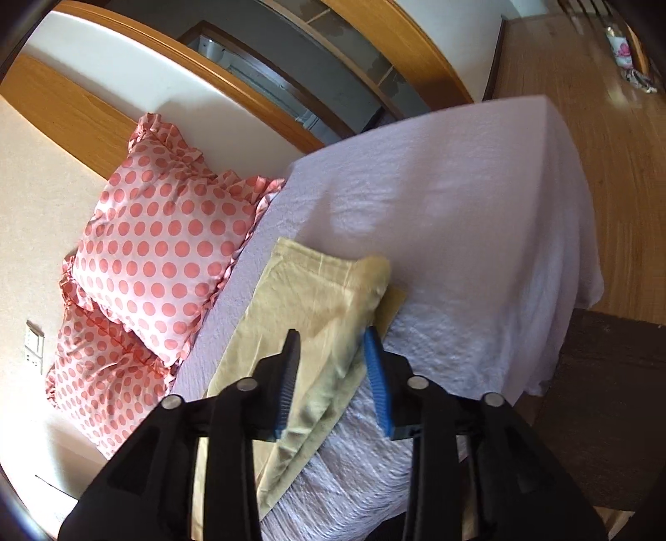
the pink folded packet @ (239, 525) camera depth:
not found
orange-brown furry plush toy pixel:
not found
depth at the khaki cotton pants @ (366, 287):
13.6 centimeters
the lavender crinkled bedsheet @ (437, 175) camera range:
16.2 centimeters
